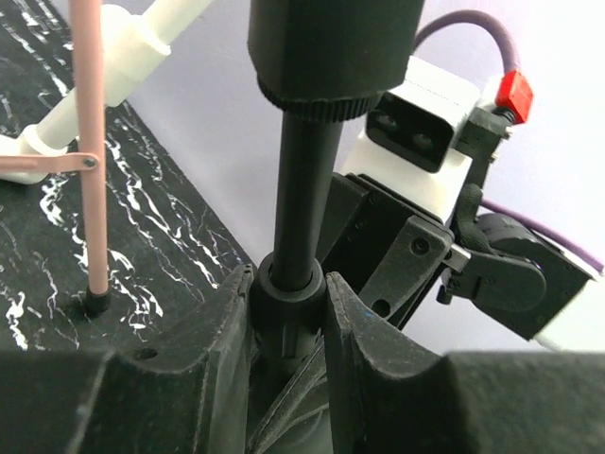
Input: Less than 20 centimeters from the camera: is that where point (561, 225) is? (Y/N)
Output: N
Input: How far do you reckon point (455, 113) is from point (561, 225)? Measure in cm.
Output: About 45.0 centimeters, straight-line.
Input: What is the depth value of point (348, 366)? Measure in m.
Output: Approximately 0.073 meters.
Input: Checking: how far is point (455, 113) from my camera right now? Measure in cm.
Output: 16.8 centimeters or so.
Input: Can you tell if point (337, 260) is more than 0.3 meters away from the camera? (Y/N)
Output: N
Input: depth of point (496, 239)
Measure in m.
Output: Estimated at 0.259 meters.
